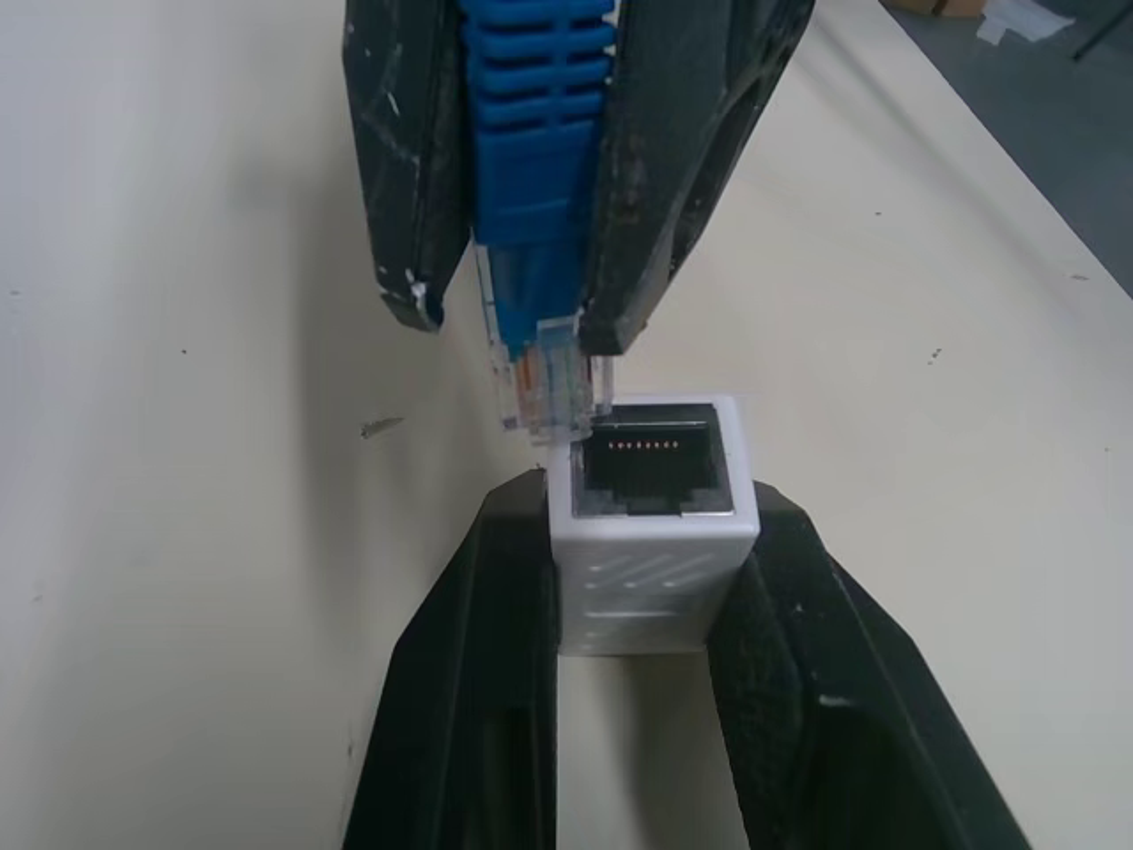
Grasp planning: width of the white coupler in cm?
2.1
In this picture, how far from the camera is the white coupler in cm?
7.0
